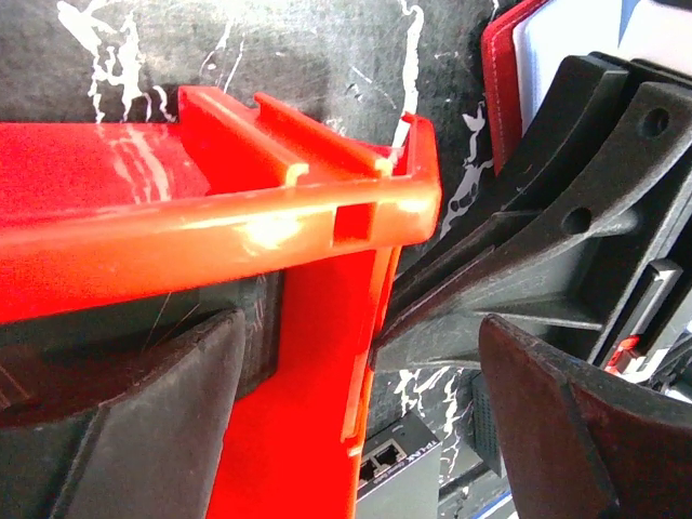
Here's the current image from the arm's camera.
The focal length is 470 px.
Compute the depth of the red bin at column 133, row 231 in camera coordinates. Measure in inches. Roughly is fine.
Roughly 3 in.

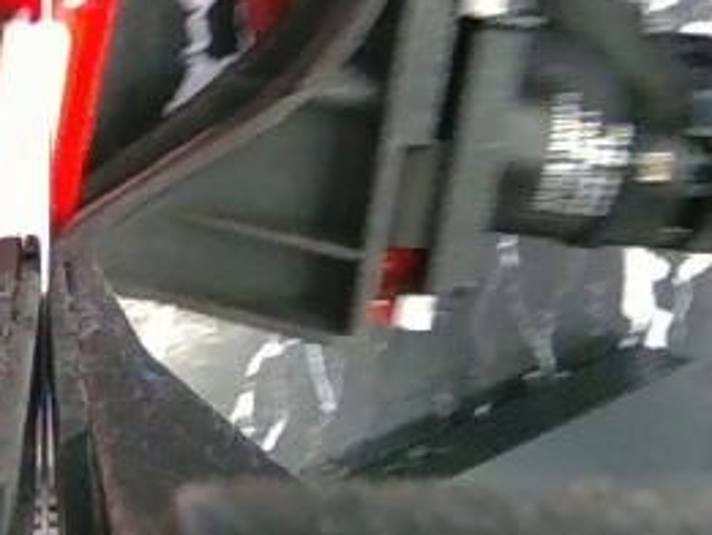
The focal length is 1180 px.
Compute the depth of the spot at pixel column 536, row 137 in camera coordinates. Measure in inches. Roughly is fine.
Roughly 11 in.

